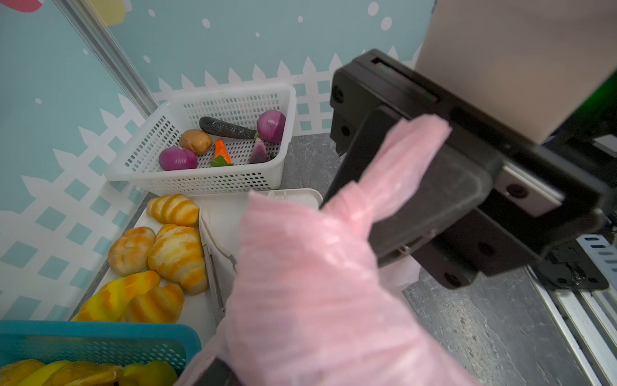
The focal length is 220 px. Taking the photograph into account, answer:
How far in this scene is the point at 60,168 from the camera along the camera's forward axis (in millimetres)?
386

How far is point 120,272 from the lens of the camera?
1.160 ft

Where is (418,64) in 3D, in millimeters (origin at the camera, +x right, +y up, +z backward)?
(44, 48, -90)

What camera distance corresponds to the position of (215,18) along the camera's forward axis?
0.426 m

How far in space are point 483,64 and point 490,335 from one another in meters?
0.332

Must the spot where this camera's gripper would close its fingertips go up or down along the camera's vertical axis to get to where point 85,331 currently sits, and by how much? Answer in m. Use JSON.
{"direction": "down", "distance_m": 0.094}

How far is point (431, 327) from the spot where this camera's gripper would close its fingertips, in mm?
271

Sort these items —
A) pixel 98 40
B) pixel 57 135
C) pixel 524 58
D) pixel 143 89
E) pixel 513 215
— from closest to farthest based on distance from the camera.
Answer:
pixel 524 58, pixel 513 215, pixel 57 135, pixel 98 40, pixel 143 89

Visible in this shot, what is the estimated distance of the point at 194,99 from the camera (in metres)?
0.543

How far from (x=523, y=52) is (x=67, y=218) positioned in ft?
2.006

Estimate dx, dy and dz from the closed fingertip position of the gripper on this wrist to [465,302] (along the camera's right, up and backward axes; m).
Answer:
(0.207, -0.096, -0.197)

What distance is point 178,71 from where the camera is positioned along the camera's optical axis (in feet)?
1.660

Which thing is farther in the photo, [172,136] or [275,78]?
[172,136]

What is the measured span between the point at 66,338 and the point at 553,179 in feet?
1.354

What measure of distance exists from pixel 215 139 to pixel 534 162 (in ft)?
1.966

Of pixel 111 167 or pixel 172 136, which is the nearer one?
pixel 111 167

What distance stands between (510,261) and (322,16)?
1.560ft

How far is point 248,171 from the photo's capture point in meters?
0.361

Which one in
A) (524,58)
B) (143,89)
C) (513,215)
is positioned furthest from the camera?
(143,89)

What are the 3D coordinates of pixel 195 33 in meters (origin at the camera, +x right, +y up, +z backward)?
(-0.245, 0.296, -0.447)

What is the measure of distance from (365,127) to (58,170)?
560 millimetres

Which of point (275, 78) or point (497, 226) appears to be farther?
point (275, 78)

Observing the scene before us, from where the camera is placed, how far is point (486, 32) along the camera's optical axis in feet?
0.209

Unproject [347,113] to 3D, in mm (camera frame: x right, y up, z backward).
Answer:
(17, 32, -102)

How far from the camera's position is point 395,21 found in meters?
0.417

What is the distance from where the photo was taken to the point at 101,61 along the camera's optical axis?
0.461m

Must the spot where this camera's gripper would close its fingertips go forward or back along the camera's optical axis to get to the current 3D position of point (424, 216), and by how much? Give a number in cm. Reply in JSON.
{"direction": "back", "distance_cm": 3.0}
